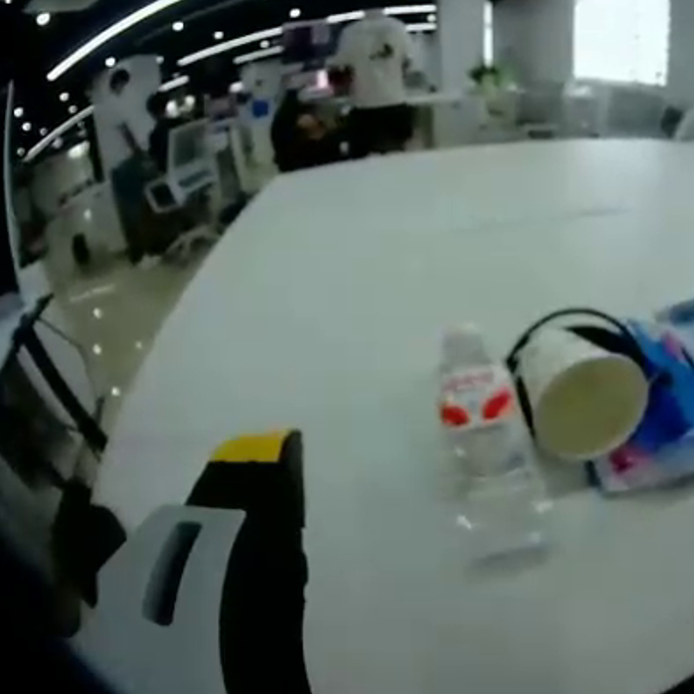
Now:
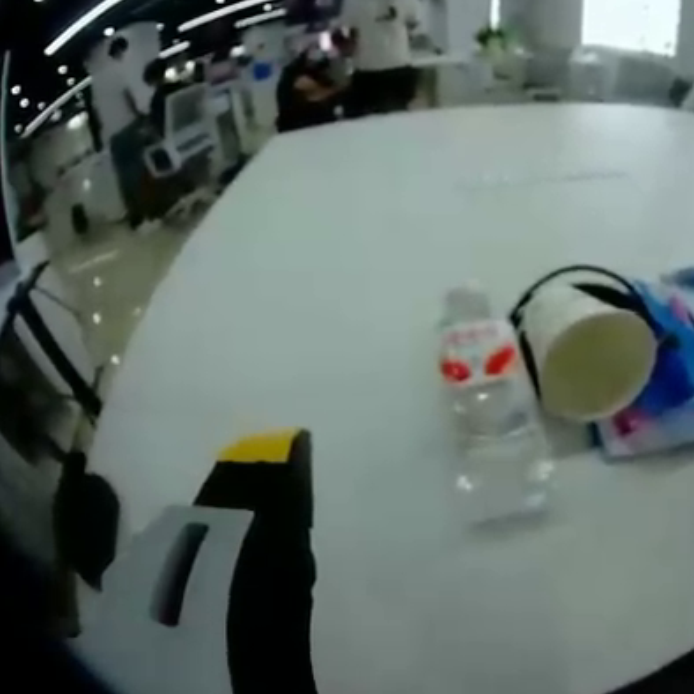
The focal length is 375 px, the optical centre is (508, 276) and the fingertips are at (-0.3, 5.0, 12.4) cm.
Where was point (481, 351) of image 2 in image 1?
[479, 396]
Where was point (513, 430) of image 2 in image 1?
[511, 471]
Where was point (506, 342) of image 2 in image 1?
[502, 387]
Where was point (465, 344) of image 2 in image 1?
[463, 390]
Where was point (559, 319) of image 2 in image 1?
[553, 363]
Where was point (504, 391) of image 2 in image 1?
[502, 435]
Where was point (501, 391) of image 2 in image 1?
[498, 435]
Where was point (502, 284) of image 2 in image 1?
[497, 328]
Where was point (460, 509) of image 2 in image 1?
[459, 546]
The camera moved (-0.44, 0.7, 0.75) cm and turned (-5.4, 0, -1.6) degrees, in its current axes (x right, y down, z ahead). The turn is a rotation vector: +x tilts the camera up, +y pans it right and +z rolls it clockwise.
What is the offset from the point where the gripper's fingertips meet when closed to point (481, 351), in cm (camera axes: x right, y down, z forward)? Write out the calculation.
Match in image 1: (479, 396)
Lens distortion: small
With the camera's turn undone = (479, 396) rotated by (5.4, 0, 1.6) degrees = (477, 357)
Parallax in y = 357 - 351 = 6 px, too small to triangulate
Estimated depth ≈ 21.4 cm
Right of the camera = (x - centre x) * depth / focal length = (481 - 508) * 21.4 / 375 = -1.5 cm
Down from the camera = (y - centre y) * depth / focal length = (351 - 276) * 21.4 / 375 = 4.3 cm
Offset = (right, down, depth) - fingertips = (-1.5, 4.3, 21.4) - (-0.3, 5.0, 12.4) = (-1.2, -0.7, 9.0) cm
Would the fingertips close on that exact spot? no
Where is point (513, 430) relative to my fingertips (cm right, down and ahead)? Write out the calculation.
Match in image 1: (511, 471)
Lens distortion: too large to triangulate
Estimated depth ≈ 18.1 cm
Right of the camera ≈ 0.3 cm
Down from the camera ≈ 7.9 cm
Offset = (right, down, depth) - fingertips = (0.3, 7.9, 18.1) - (-0.3, 5.0, 12.4) = (0.6, 2.9, 5.7) cm
Would the fingertips close on that exact spot? no
